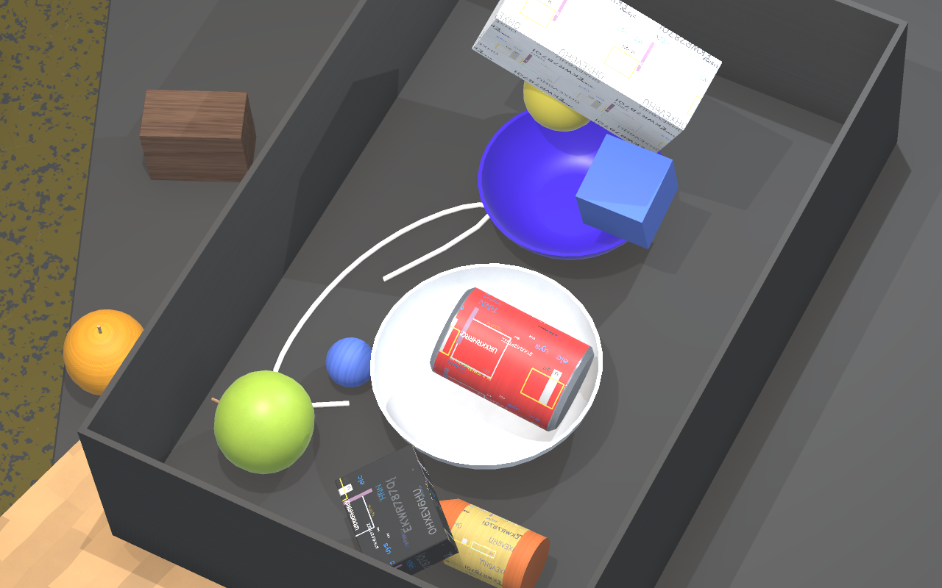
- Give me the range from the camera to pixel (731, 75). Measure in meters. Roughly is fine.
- approx. 2.7 metres
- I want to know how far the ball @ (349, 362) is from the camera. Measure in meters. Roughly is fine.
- approx. 2.6 metres
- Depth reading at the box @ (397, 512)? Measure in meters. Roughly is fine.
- approx. 2.5 metres
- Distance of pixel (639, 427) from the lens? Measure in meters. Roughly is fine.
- approx. 2.6 metres
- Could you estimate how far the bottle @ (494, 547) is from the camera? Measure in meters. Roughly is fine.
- approx. 2.5 metres
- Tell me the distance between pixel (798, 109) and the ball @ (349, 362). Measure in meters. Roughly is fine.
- approx. 0.4 metres
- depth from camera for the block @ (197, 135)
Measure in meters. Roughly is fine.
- approx. 2.7 metres
